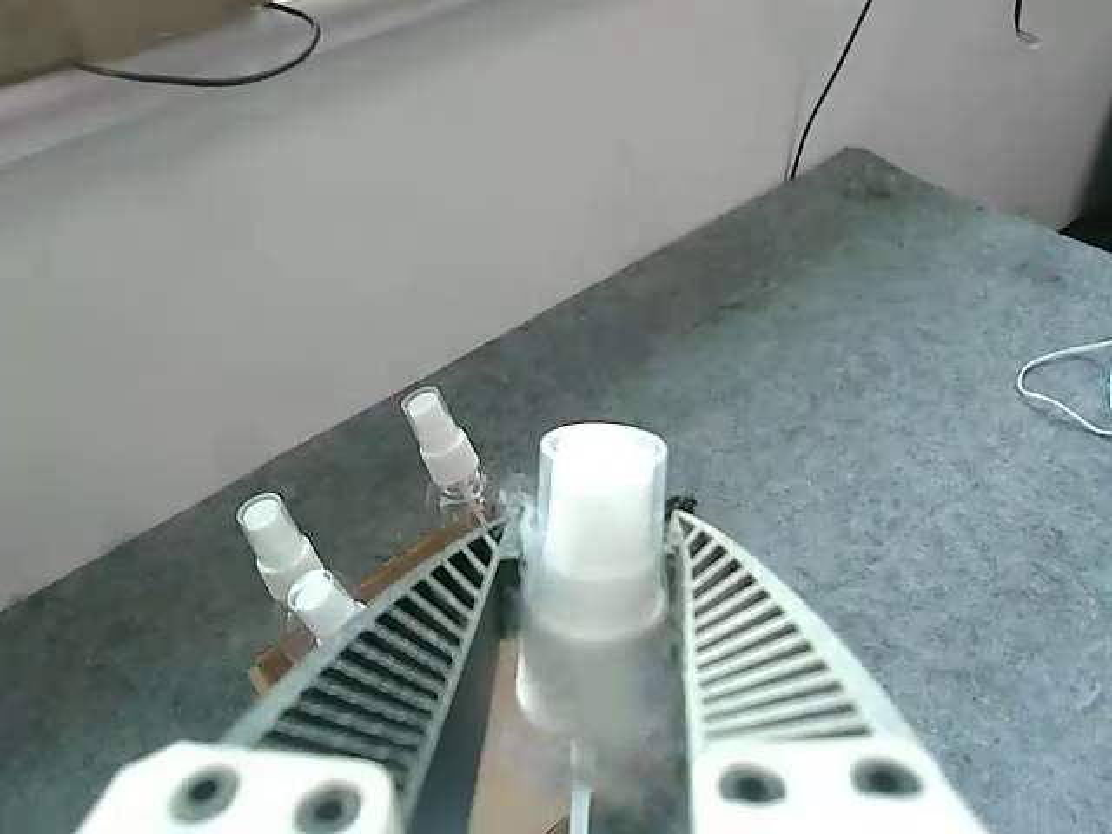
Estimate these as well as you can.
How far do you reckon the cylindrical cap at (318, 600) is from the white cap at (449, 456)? Around 0.093 m
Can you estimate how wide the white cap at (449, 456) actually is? Around 0.019 m
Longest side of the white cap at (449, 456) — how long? Around 0.046 m
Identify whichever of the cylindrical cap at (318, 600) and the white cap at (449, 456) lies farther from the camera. The white cap
